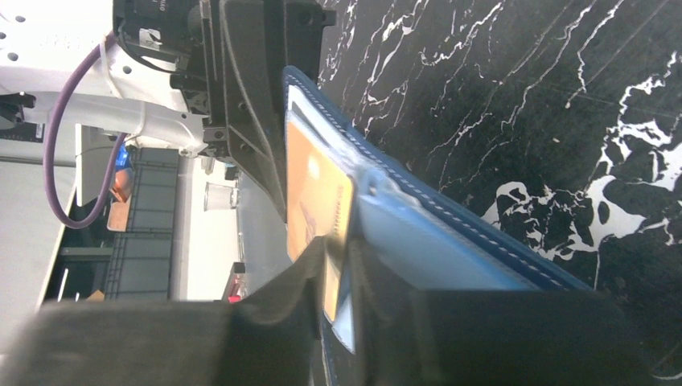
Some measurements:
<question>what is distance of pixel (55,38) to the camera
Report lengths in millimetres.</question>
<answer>Around 294 mm.</answer>
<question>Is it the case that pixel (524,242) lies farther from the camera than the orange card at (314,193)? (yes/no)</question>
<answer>Yes.</answer>
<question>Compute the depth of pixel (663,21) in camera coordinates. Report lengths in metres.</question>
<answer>Around 0.141 m.</answer>
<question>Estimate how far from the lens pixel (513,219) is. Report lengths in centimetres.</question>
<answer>Around 19.7 cm.</answer>
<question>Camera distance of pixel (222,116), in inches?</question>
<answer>Around 9.2 in.</answer>
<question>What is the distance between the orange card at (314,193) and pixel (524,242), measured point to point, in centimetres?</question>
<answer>Around 12.2 cm.</answer>
